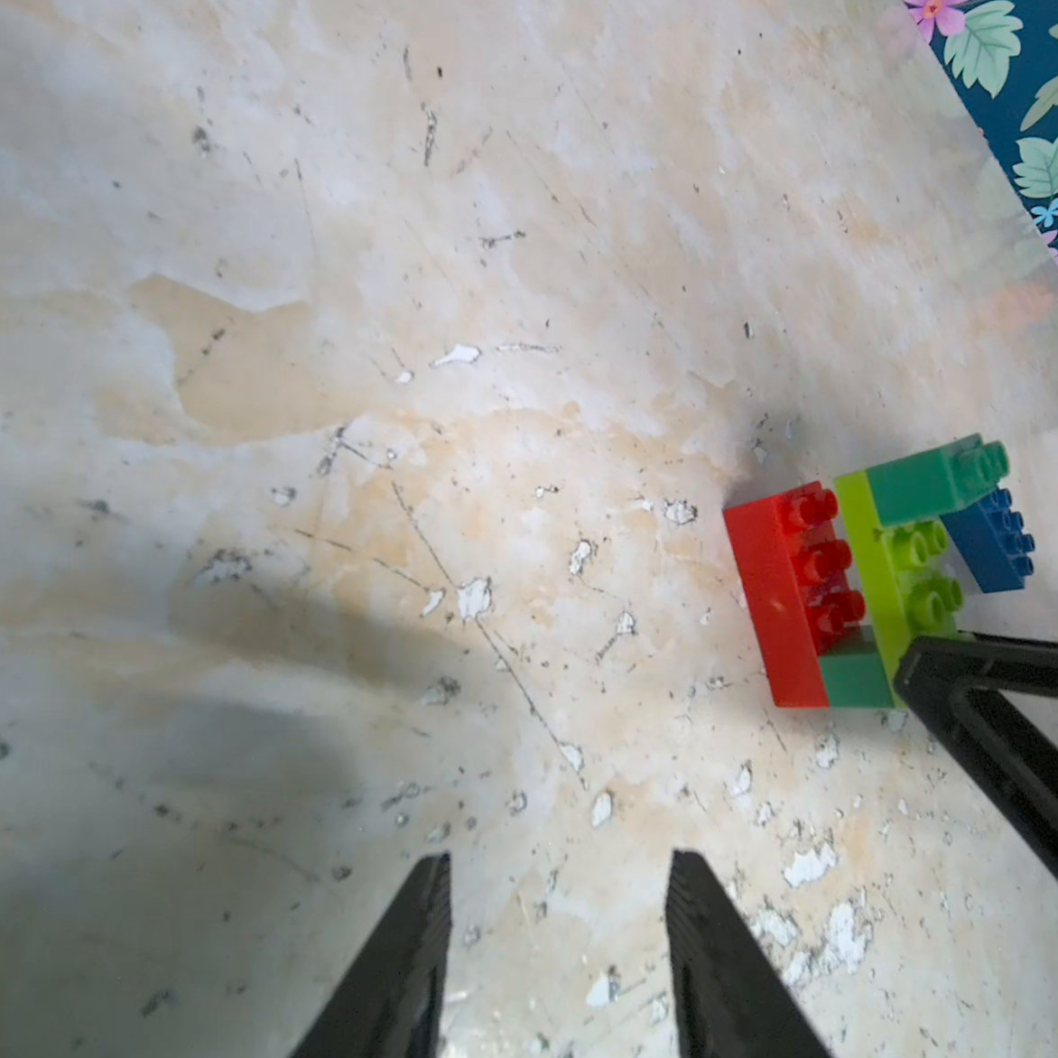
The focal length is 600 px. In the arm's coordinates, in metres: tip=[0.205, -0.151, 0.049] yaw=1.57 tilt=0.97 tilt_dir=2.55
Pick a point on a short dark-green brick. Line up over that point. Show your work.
Short dark-green brick: at (852, 674)
Spot straight below the gripper: (567, 882)
Offset right in the image: about 0.116 m
Offset up in the image: about 0.036 m
Image right, in the arm's axes = (cos(yaw), sin(yaw)) = (cos(1.57), sin(1.57)) = (0.001, 1.000)
Image up, in the arm's axes = (-sin(yaw), cos(yaw)) = (-1.000, 0.001)
Move = offset right * image right + offset up * image up = 0.116 * (0.001, 1.000) + 0.036 * (-1.000, 0.001) = (-0.036, 0.116) m
Target = tip + move = (0.205, -0.151) + (-0.036, 0.116) = (0.169, -0.035) m
Distance to move = sqrt((-0.036)^2 + 0.116^2) = 0.121 m
Already lined up (within 0.02 m)? 0.121 >= 0.02, so no
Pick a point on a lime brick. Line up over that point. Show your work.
Lime brick: at (904, 566)
Spot straight below the gripper: (567, 882)
Offset right in the image: about 0.114 m
Offset up in the image: about 0.063 m
Image right, in the arm's axes = (cos(yaw), sin(yaw)) = (cos(1.57), sin(1.57)) = (0.001, 1.000)
Image up, in the arm's axes = (-sin(yaw), cos(yaw)) = (-1.000, 0.001)
Move = offset right * image right + offset up * image up = 0.114 * (0.001, 1.000) + 0.063 * (-1.000, 0.001) = (-0.063, 0.114) m
Target = tip + move = (0.205, -0.151) + (-0.063, 0.114) = (0.142, -0.037) m
Distance to move = sqrt((-0.063)^2 + 0.114^2) = 0.130 m
Already lined up (within 0.02 m)? 0.130 >= 0.02, so no
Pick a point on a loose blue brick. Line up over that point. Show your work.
Loose blue brick: at (998, 548)
Spot straight below the gripper: (567, 882)
Offset right in the image: about 0.294 m
Offset up in the image: about 0.103 m
Image right, in the arm's axes = (cos(yaw), sin(yaw)) = (cos(1.57), sin(1.57)) = (0.001, 1.000)
Image up, in the arm's axes = (-sin(yaw), cos(yaw)) = (-1.000, 0.001)
Move = offset right * image right + offset up * image up = 0.294 * (0.001, 1.000) + 0.103 * (-1.000, 0.001) = (-0.103, 0.294) m
Target = tip + move = (0.205, -0.151) + (-0.103, 0.294) = (0.102, 0.143) m
Distance to move = sqrt((-0.103)^2 + 0.294^2) = 0.312 m
Already lined up (within 0.02 m)? 0.312 >= 0.02, so no
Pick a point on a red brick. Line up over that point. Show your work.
Red brick: at (782, 596)
Spot straight below the gripper: (567, 882)
Offset right in the image: about 0.104 m
Offset up in the image: about 0.059 m
Image right, in the arm's axes = (cos(yaw), sin(yaw)) = (cos(1.57), sin(1.57)) = (0.001, 1.000)
Image up, in the arm's axes = (-sin(yaw), cos(yaw)) = (-1.000, 0.001)
Move = offset right * image right + offset up * image up = 0.104 * (0.001, 1.000) + 0.059 * (-1.000, 0.001) = (-0.059, 0.104) m
Target = tip + move = (0.205, -0.151) + (-0.059, 0.104) = (0.146, -0.047) m
Distance to move = sqrt((-0.059)^2 + 0.104^2) = 0.120 m
Already lined up (within 0.02 m)? 0.120 >= 0.02, so no
